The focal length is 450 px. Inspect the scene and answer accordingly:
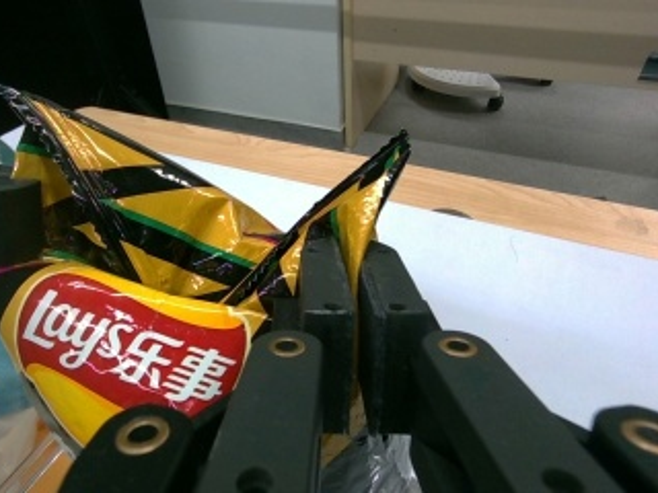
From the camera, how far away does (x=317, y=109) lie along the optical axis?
5.166ft

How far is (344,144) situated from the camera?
1.62 metres

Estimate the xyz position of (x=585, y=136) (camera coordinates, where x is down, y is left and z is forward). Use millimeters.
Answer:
(-389, -901, 1617)

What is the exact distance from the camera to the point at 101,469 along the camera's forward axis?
0.156 feet

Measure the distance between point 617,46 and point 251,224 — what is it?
1.33 metres

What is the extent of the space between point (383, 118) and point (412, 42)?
46.7 centimetres

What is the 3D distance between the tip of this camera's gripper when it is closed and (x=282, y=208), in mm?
300

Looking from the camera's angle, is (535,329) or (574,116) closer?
(535,329)

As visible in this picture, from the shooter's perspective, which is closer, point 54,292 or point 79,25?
point 54,292

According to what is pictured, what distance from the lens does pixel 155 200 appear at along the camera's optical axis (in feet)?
0.44

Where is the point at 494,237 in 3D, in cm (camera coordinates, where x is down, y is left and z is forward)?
(-0.7, -13.3, 36.7)

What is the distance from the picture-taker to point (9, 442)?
0.701 feet

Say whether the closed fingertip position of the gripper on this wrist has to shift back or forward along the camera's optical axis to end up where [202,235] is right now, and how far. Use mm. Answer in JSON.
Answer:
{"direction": "forward", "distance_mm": 37}

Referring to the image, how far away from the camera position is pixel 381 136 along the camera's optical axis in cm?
168.3

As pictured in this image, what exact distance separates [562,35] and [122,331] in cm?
138.4

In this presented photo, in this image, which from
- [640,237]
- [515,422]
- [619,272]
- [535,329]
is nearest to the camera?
[515,422]

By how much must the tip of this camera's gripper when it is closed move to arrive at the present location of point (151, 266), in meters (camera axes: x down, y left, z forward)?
(0.000, 0.059, 0.025)

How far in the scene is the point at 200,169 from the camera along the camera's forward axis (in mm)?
471

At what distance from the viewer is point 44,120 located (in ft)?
0.34

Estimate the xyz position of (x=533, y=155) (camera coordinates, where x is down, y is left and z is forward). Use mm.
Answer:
(-310, -690, 1545)

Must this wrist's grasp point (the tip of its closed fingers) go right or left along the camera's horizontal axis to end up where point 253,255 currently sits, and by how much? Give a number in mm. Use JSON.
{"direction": "left", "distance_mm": 29}

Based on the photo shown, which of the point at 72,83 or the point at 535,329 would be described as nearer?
the point at 535,329

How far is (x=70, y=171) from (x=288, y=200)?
0.31 meters

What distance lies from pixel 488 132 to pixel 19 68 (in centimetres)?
154.6

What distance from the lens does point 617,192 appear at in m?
1.38

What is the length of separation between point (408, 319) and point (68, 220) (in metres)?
0.09

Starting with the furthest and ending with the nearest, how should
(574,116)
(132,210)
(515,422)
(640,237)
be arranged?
(574,116)
(640,237)
(132,210)
(515,422)
